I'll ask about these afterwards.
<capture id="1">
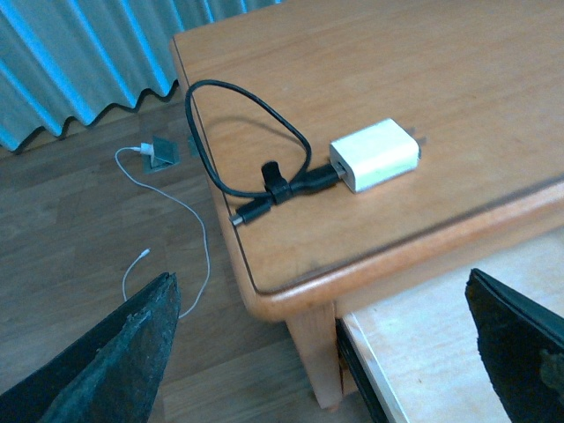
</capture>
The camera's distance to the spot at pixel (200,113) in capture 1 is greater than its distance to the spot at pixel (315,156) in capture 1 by 64 mm.
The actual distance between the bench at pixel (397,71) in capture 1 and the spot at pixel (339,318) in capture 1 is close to 232 mm.
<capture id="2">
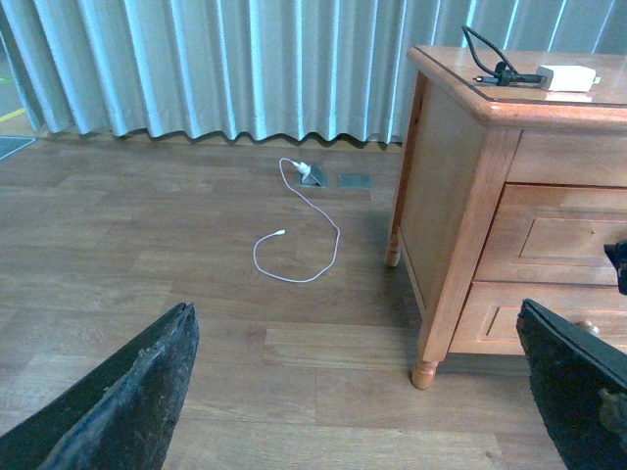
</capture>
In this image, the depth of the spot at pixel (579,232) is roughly 488 mm.
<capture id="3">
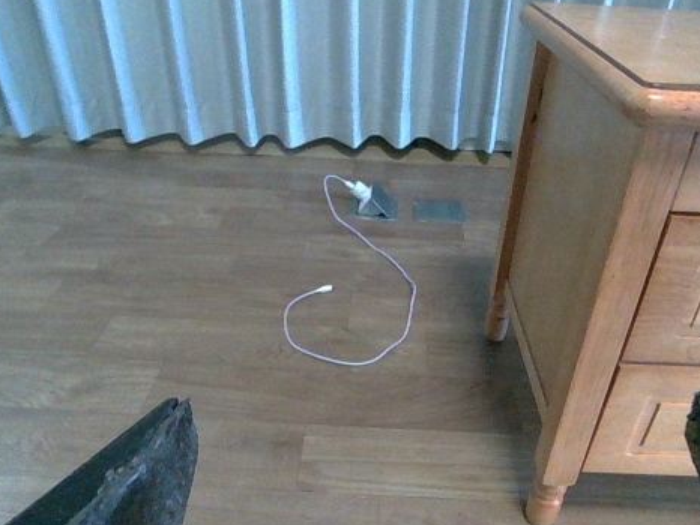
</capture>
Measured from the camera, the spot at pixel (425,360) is 955 mm away.
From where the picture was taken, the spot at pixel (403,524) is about 692 mm away.
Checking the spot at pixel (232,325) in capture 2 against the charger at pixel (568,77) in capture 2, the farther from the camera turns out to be the spot at pixel (232,325) in capture 2.
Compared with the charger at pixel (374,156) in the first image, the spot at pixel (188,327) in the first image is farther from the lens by 533 mm.
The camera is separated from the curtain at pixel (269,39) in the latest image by 1590 mm.
